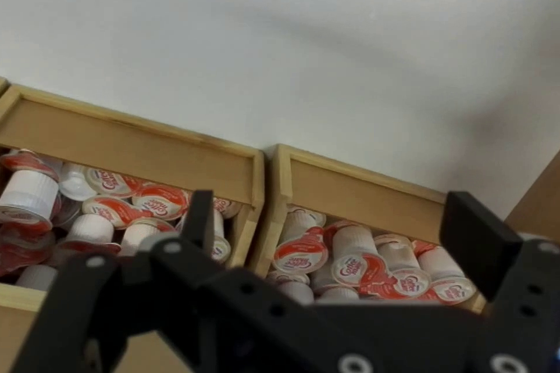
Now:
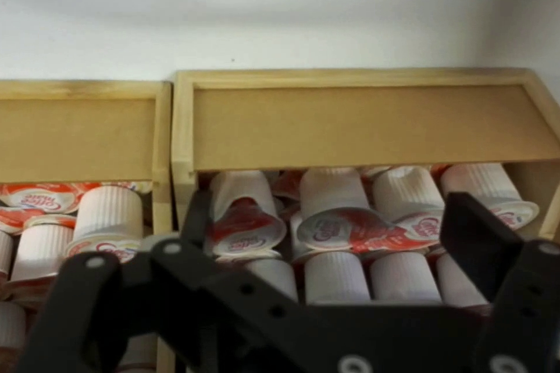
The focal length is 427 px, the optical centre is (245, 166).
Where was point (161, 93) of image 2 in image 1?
[258, 156]
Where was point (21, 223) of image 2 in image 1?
[130, 220]
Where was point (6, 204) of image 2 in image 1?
[132, 203]
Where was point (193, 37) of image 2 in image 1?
[293, 129]
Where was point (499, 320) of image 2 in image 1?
on the gripper
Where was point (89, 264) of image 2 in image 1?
on the gripper
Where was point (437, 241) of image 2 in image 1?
[412, 298]
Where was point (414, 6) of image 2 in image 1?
[423, 146]
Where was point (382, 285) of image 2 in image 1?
hidden
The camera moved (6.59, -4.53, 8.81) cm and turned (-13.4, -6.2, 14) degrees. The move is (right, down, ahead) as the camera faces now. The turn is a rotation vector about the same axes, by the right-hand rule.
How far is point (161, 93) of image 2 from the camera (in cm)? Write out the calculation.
In image 1: (258, 156)
Lens distortion: small
Corrected for the turn = (258, 156) rotated by (13.4, 6.2, -14) degrees = (290, 45)
Disparity in x = 290 - 161 = 129 px
Pixels from centre = 290 - 245 = 45 px
Depth = (focal length × move right - pixels from centre × move ahead) / disparity = (427 × 6.59 - 45 × 8.81) / 129 = (2813.93 - 396.45) / 129 = 2417.48 / 129 = 18.7 cm
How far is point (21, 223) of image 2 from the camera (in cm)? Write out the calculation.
In image 1: (130, 220)
Lens distortion: small
Corrected for the turn = (130, 220) rotated by (13.4, 6.2, -14) degrees = (183, 140)
Disparity in x = 183 - 21 = 162 px
Pixels from centre = 183 - 245 = -62 px
Depth = (focal length × move right - pixels from centre × move ahead) / disparity = (427 × 6.59 - (-62) × 8.81) / 162 = (2813.93 - (-546.22)) / 162 = 3360.15 / 162 = 20.7 cm
